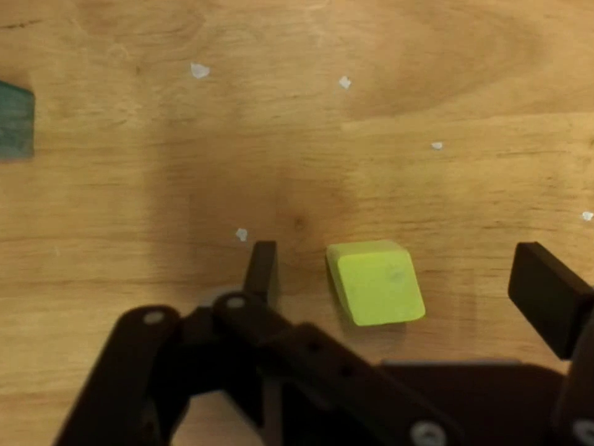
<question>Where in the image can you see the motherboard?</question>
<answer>I don't see any motherboard in this image.</answer>
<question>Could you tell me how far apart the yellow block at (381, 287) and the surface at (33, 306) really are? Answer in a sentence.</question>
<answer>Measured point to point, the yellow block at (381, 287) and the surface at (33, 306) are 154 millimetres apart.</answer>
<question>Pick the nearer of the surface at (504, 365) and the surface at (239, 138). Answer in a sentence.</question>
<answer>Of the surface at (504, 365) and the surface at (239, 138), the camera is closer to the surface at (504, 365).</answer>
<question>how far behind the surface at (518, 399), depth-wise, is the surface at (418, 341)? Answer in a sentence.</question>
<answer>Along the optical axis, the surface at (418, 341) is offset behind the surface at (518, 399) by 131 millimetres.</answer>
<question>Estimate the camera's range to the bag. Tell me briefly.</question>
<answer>I can't find the bag in this picture.</answer>
